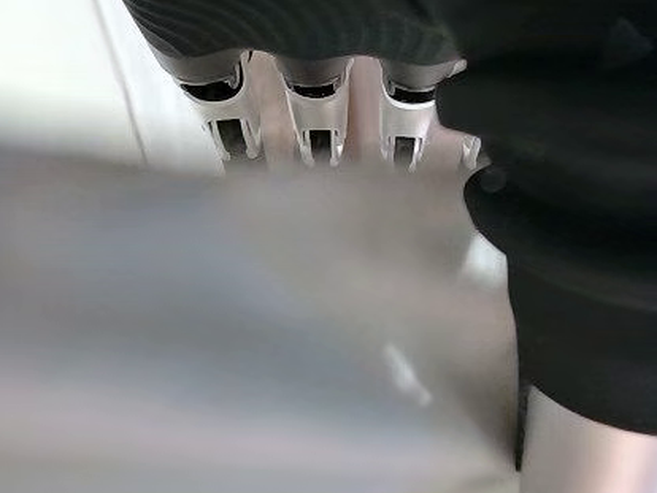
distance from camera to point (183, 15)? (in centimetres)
7.2cm
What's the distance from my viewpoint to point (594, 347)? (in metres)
0.072m
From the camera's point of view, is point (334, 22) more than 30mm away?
yes
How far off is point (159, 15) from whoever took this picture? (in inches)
2.9in
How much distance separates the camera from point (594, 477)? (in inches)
5.2in
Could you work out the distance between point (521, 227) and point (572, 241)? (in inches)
0.3in
